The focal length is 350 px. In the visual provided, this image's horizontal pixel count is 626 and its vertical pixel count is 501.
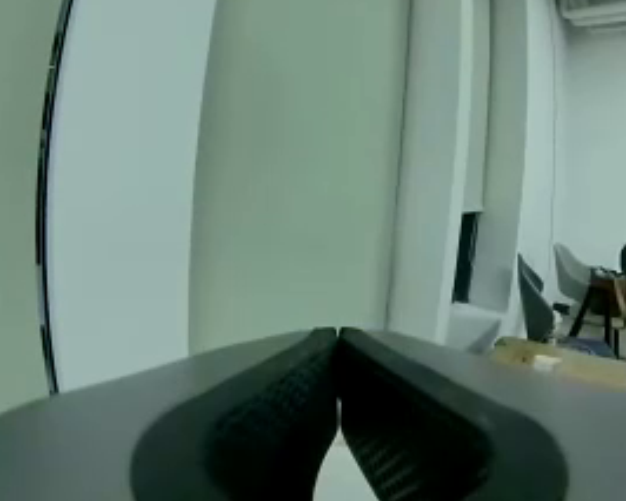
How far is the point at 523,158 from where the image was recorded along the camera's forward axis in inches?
65.17

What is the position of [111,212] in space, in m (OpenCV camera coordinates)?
(-0.292, -0.043, 0.485)

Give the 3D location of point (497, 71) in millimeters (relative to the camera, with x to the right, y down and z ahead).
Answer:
(1034, -945, 1642)

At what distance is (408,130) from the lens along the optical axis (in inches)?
45.72

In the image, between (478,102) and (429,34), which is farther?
(478,102)

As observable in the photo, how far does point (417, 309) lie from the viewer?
4.086ft

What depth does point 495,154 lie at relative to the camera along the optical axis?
5.748 feet

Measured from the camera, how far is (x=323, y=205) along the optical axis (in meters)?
1.009

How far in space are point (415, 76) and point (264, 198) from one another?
0.718 meters

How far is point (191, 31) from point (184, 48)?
31 millimetres

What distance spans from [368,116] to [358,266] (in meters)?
0.492

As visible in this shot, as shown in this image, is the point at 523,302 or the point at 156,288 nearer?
the point at 156,288

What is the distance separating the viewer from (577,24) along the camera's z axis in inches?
82.84

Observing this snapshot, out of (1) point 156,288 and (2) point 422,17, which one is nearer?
(1) point 156,288

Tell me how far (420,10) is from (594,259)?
273.0 centimetres

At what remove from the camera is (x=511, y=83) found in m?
1.610

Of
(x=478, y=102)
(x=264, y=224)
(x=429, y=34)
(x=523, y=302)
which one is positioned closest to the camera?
(x=264, y=224)

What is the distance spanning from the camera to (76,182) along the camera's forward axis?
1.439ft

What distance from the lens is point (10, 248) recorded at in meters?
0.531

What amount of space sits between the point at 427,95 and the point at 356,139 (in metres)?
0.325

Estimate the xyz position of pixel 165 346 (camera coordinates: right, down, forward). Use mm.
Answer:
(-248, 171, 604)

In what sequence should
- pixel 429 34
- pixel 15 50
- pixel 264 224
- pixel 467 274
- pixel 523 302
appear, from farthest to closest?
pixel 467 274, pixel 523 302, pixel 429 34, pixel 264 224, pixel 15 50

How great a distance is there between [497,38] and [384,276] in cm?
150.2
